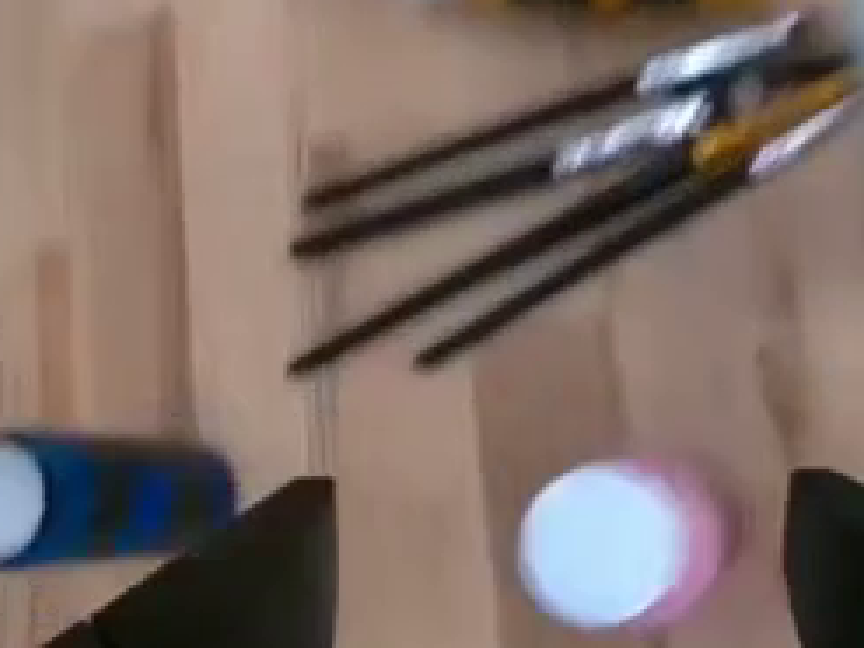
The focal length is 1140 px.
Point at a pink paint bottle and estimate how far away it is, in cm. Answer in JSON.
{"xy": [627, 527], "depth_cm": 19.2}
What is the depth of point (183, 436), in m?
0.340
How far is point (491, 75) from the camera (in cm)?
32.2
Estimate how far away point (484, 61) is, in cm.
32.3
